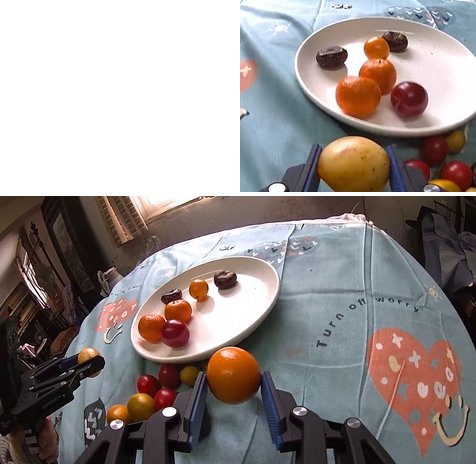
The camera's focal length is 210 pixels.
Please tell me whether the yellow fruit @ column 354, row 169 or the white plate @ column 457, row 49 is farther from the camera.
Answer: The white plate
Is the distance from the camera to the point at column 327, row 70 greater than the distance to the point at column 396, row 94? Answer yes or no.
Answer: Yes
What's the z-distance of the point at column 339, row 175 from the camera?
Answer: Roughly 3.8 inches
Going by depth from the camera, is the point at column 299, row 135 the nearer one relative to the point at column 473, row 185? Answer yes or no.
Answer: No
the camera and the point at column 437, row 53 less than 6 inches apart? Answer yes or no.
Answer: No
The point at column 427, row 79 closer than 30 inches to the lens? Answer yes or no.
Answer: Yes
